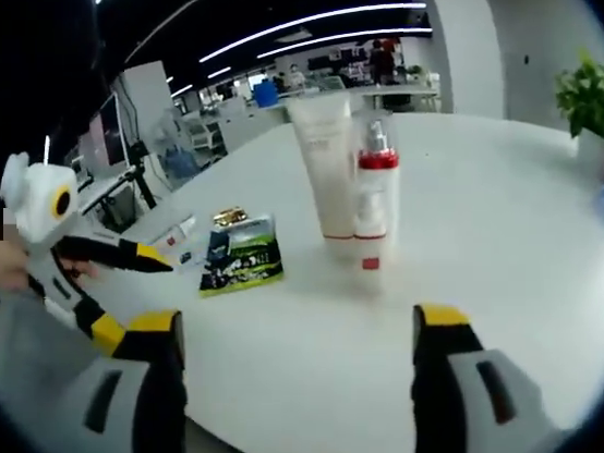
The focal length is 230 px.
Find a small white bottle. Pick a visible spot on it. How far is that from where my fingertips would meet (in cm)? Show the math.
Where the fingertips would meet: at (315, 302), depth ~ 12.8 cm
Small white bottle: at (370, 222), depth ~ 16.9 cm
Forward = object depth - fingertip depth = 16.9 - 12.8 = 4.1 cm
Right of the fingertips ~ 4.5 cm
Down from the fingertips ~ -4.5 cm
Total distance = sqrt(forward**2 + right**2 + down**2) = sqrt(4.1**2 + 4.5**2 + (-4.5)**2) = 7.6 cm
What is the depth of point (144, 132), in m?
3.488
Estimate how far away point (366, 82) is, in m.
3.884
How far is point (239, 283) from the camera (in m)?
0.270
